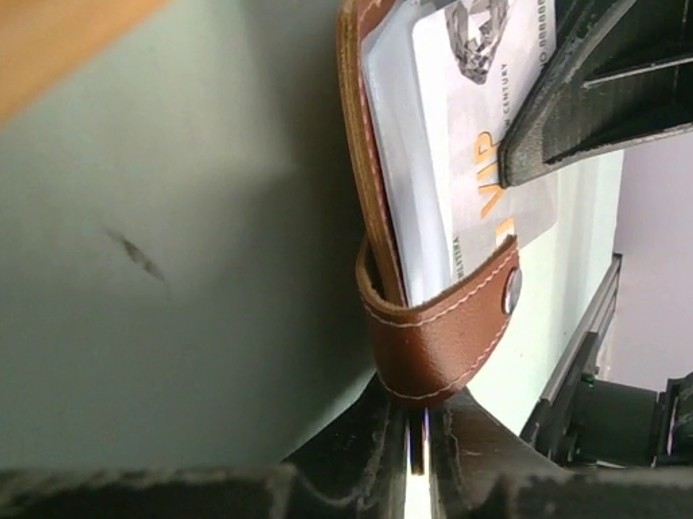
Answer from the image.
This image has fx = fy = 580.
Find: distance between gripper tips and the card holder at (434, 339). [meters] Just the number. 0.048
